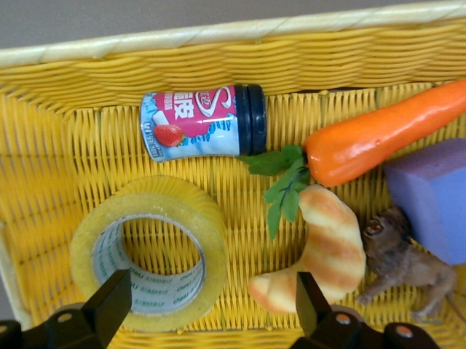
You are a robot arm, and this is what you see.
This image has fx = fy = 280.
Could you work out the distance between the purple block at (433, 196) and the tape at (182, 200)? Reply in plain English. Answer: Best guess: 0.162 meters.
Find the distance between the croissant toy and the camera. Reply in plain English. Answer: The camera is 0.217 meters from the croissant toy.
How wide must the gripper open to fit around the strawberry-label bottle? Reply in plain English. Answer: Somewhere near 0.041 meters.
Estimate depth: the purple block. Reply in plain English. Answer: About 0.174 meters.
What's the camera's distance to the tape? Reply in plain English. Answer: About 0.195 meters.
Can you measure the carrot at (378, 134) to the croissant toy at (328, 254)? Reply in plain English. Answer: About 0.096 meters, straight-line.
